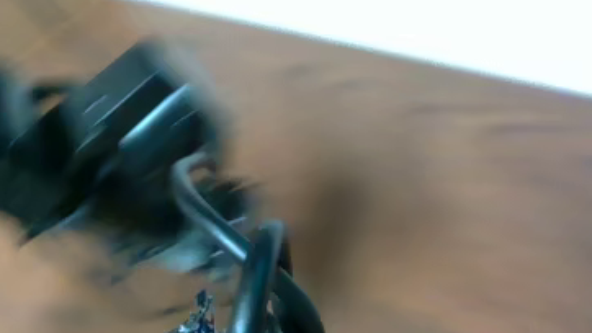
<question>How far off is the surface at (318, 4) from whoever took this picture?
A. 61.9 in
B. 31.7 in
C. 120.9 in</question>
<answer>B</answer>
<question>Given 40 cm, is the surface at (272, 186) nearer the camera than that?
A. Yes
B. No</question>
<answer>B</answer>
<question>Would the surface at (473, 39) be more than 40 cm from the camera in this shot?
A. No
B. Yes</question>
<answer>B</answer>
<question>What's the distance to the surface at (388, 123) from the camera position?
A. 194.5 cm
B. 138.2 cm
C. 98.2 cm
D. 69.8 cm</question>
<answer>D</answer>
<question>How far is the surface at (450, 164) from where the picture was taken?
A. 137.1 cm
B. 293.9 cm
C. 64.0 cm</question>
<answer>C</answer>
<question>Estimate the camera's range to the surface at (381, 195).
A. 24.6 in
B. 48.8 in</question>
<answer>A</answer>
